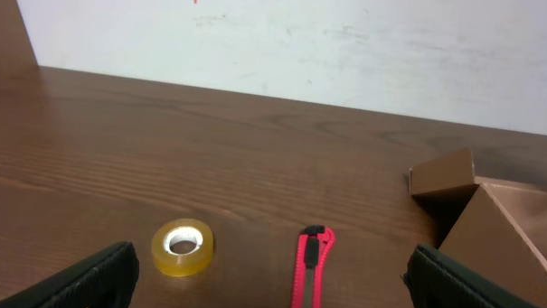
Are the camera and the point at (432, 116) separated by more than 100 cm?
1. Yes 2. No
2.
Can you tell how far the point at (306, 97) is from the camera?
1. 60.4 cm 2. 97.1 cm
1.
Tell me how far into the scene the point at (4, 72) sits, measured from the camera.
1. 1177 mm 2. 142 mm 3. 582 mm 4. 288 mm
3.
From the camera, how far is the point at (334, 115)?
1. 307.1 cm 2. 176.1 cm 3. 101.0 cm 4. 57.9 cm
4.
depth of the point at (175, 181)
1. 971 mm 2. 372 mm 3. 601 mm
2.
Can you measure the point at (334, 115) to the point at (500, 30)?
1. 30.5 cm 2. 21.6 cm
1.
